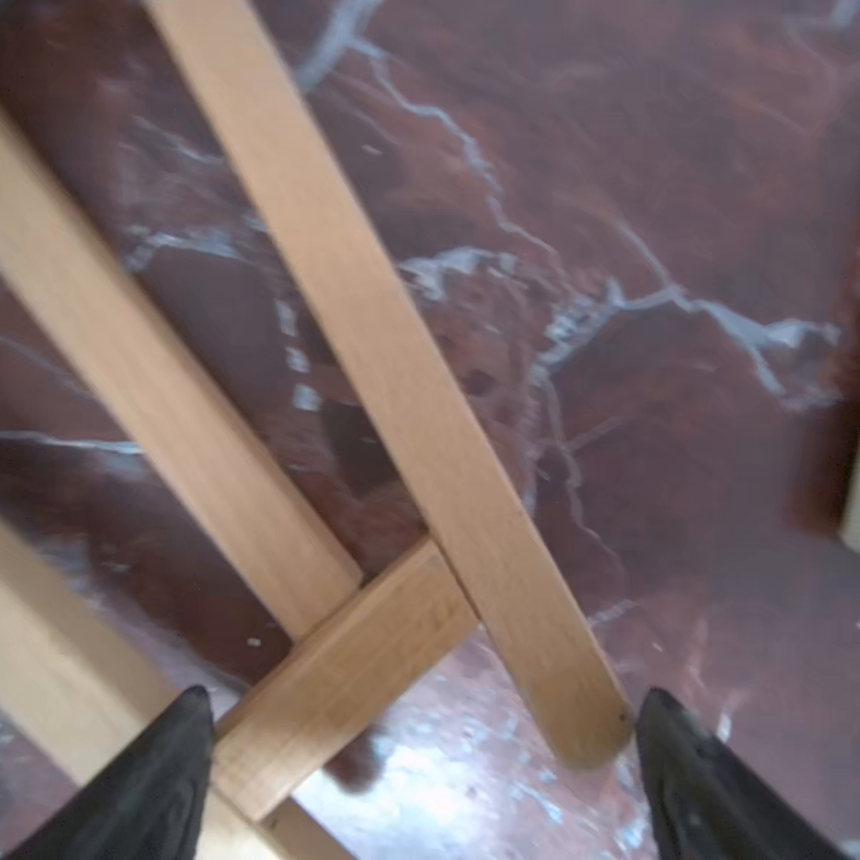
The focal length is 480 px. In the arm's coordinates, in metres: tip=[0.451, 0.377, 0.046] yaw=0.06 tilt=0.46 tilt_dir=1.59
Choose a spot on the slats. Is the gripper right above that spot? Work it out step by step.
Slats: at (368, 319)
Where the gripper would land: (424, 674)
Offset right in the image ≈ -0.013 m
Offset up in the image ≈ 0.074 m
Image right, in the arm's axes = (cos(yaw), sin(yaw)) = (cos(0.06), sin(0.06)) = (0.998, 0.060)
Image up, in the arm's axes = (-sin(yaw), cos(yaw)) = (-0.060, 0.998)
Move = offset right × image right + offset up × image up = -0.013 × (0.998, 0.060) + 0.074 × (-0.060, 0.998) = (-0.017, 0.073) m
Goal = tip + move = (0.451, 0.377) + (-0.017, 0.073) = (0.434, 0.450) m
Distance to move = √((-0.017)² + 0.073²) = 0.075 m
Lined up (within 0.02 m)? 0.075 ≥ 0.02, so no
